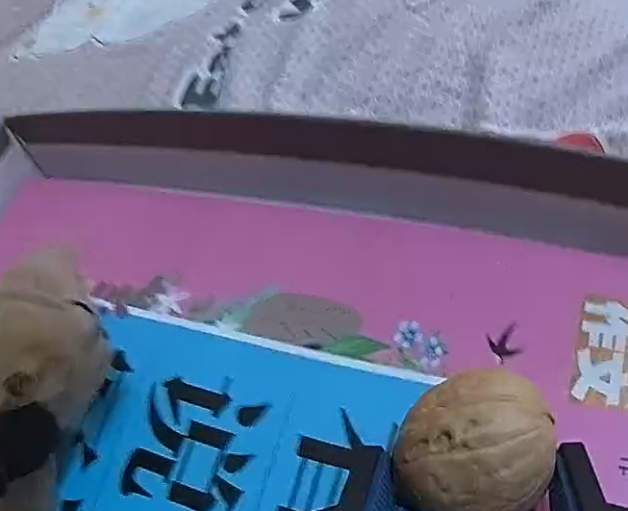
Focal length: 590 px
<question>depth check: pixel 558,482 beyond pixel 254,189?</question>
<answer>No</answer>
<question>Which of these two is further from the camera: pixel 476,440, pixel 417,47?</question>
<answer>Pixel 417,47</answer>
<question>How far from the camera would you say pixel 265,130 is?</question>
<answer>Roughly 188 mm</answer>
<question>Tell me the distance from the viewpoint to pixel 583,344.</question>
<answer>Roughly 142 mm</answer>
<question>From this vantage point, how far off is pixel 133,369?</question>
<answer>Roughly 178 mm</answer>
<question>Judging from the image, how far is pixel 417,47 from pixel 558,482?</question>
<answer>Roughly 186 mm</answer>
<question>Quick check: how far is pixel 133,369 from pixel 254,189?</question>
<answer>Roughly 71 mm</answer>
